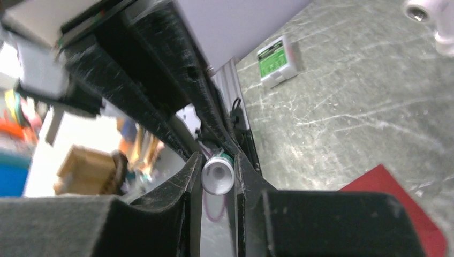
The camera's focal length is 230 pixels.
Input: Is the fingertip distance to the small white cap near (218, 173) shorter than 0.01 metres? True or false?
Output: false
